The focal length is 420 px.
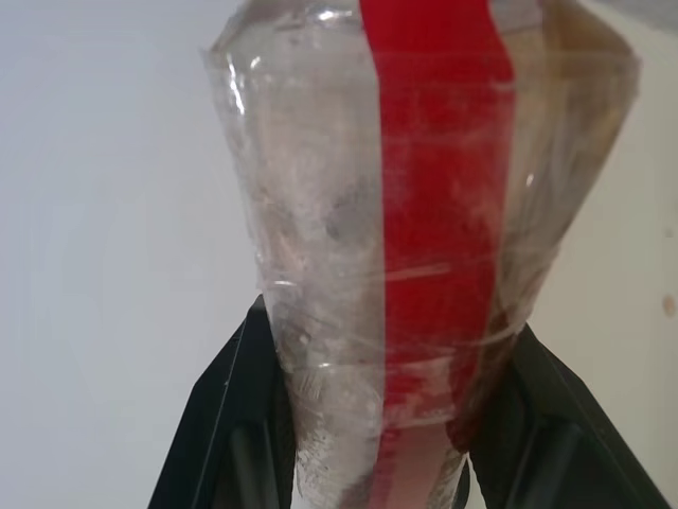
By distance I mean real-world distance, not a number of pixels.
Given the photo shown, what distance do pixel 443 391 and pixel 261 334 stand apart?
1.19 inches

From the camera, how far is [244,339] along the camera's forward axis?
70mm

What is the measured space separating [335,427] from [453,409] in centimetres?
1.9

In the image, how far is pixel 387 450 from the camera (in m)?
0.067

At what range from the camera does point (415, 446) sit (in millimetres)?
67

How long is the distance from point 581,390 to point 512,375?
0.012 meters

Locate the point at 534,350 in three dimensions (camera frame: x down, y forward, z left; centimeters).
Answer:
(1.6, 6.9, -3.2)

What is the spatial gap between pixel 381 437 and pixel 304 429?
17 mm

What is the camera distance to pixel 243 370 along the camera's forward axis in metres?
0.066

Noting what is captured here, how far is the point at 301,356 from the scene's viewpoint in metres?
0.064

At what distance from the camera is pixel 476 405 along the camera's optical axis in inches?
2.72

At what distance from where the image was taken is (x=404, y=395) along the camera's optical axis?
0.062 metres

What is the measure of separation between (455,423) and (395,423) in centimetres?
1.1

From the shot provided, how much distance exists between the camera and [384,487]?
0.240 ft

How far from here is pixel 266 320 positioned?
7.1 cm

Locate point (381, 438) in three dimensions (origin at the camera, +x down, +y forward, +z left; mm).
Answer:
(29, 65, -6)

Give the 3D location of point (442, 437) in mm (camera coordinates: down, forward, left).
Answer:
(30, 68, -16)
